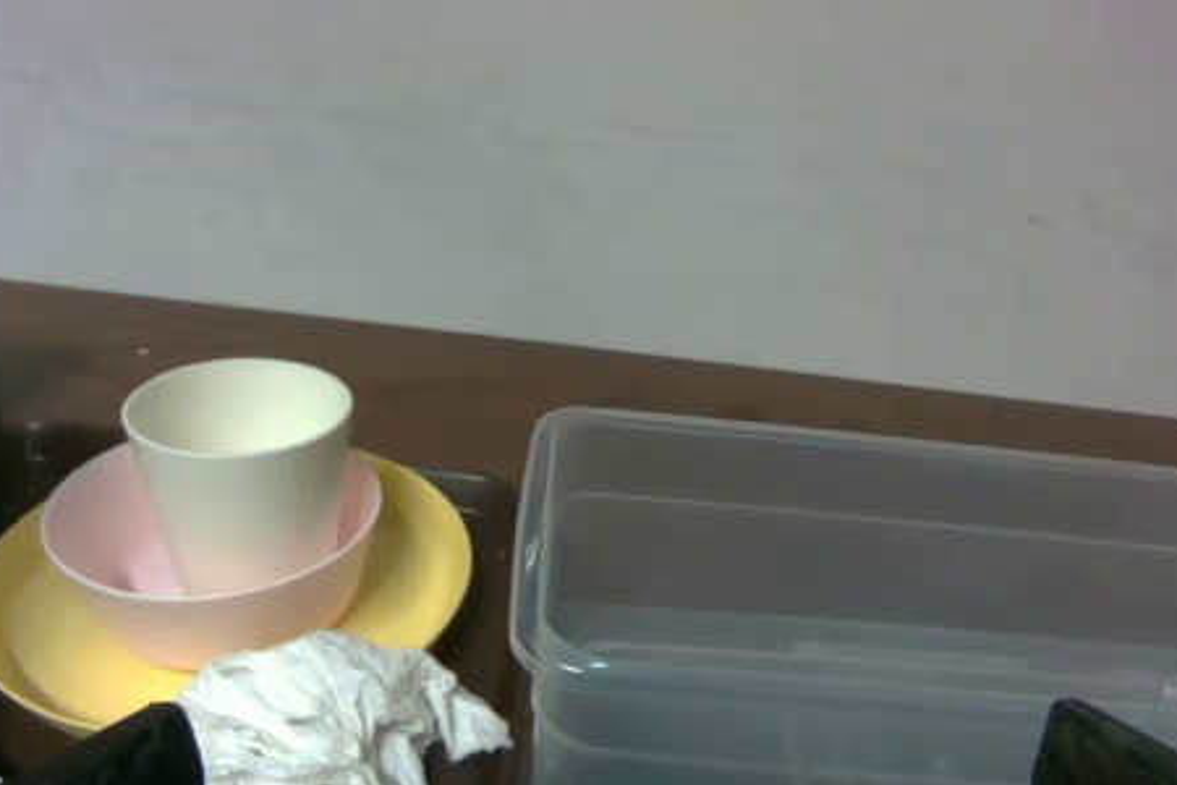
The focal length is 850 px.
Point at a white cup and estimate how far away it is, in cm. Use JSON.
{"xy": [234, 422], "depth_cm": 32.2}
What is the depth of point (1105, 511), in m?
0.327
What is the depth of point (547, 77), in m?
0.529
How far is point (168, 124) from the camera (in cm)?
55.2
